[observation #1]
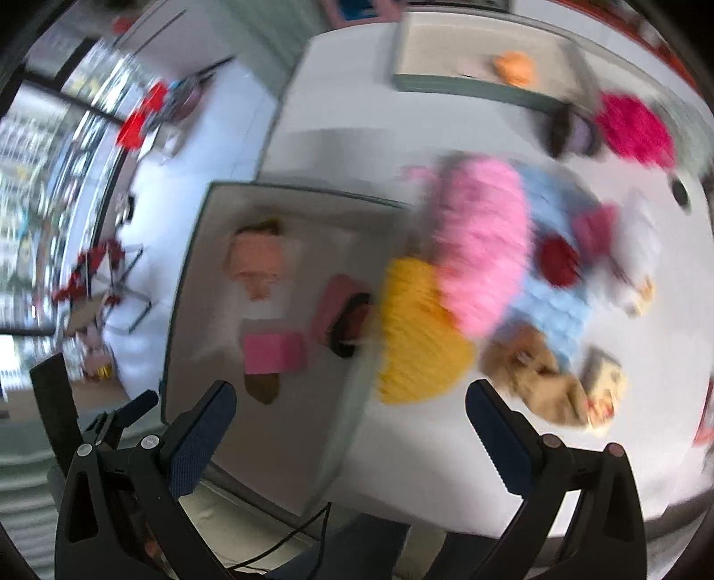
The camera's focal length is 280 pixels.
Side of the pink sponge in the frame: right.
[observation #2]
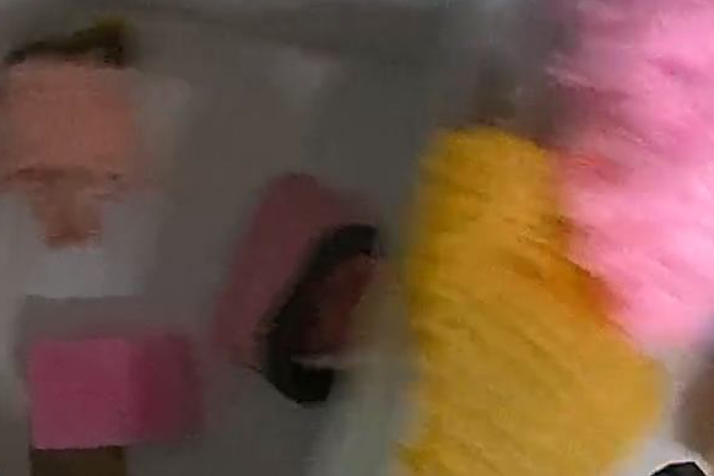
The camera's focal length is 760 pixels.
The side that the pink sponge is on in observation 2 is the right.
